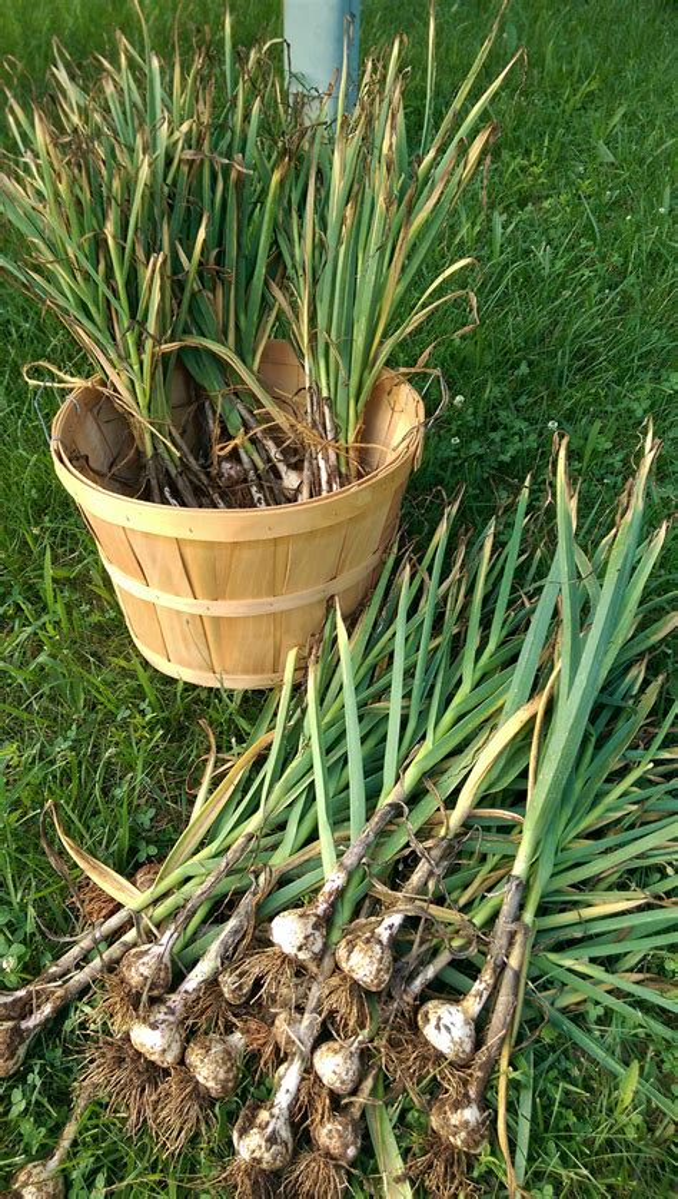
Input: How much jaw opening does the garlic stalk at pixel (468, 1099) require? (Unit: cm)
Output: 1.8 centimeters
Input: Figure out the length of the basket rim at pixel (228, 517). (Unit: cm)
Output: 39.2 centimeters
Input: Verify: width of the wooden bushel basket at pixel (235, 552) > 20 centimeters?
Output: yes
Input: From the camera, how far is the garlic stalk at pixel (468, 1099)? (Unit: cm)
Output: 140.8 centimeters
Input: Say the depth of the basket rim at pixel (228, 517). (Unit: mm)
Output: 1573 millimeters
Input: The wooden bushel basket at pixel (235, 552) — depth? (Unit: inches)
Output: 63.7 inches
